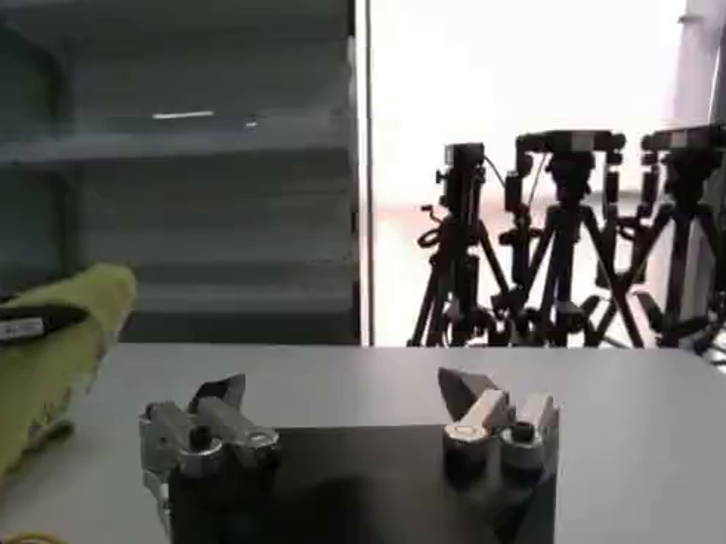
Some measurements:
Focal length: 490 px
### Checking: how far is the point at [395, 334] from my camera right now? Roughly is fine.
63in

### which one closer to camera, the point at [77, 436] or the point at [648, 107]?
The point at [77, 436]

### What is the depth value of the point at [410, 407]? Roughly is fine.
18in

